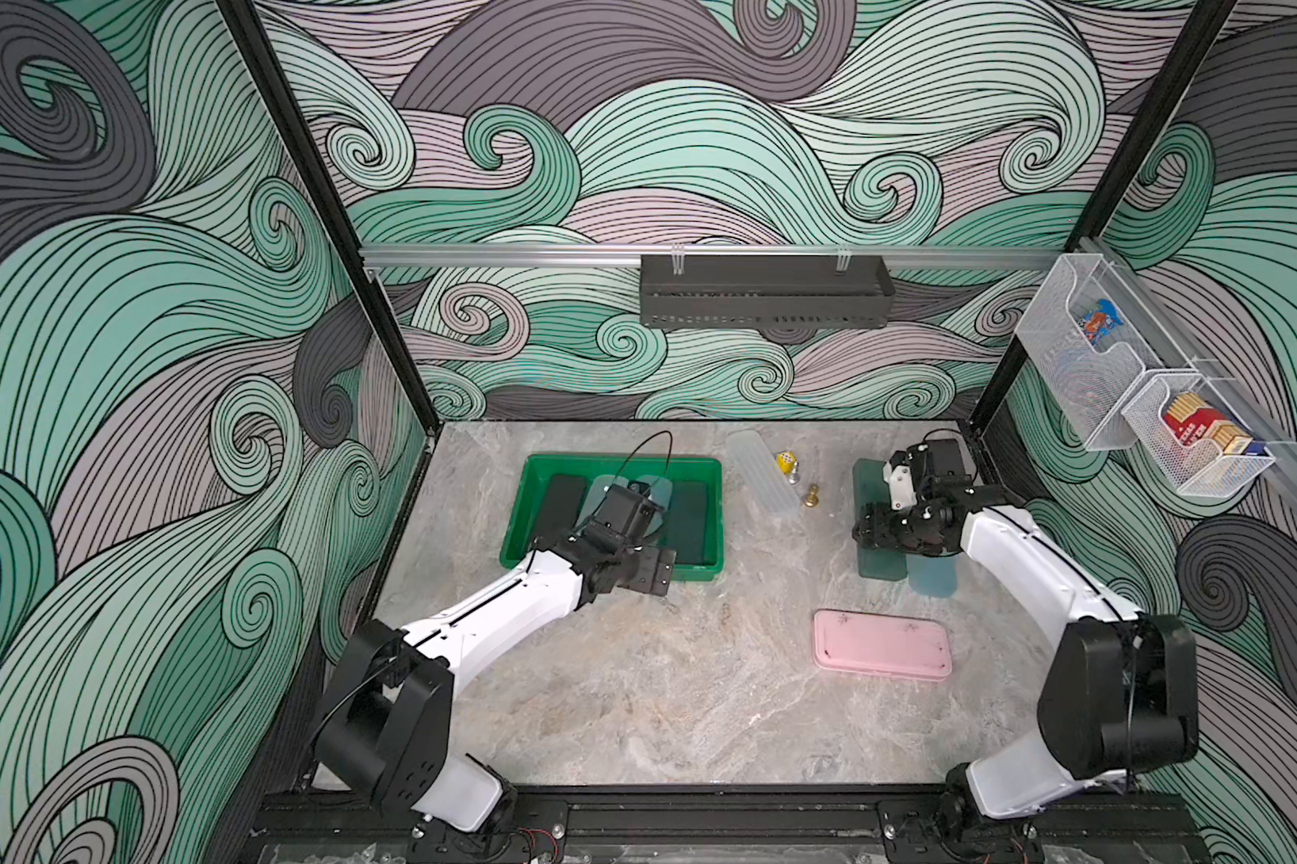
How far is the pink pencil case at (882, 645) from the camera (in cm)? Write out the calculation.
Edges: (812, 638), (951, 652)
Physical size ~ 21.2 cm
Apparent size = sqrt((951 - 812)**2 + (652 - 638)**2) = 140 px
Focal length ~ 580 px
Distance from the camera = focal length * physical size / apparent size = 580 * 21.2 / 140 = 87.8 cm
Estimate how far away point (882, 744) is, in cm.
82.4
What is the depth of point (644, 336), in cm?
112.6
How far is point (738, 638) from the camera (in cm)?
92.8
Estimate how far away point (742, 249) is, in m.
0.968
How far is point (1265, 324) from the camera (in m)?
0.667
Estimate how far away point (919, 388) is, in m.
1.220
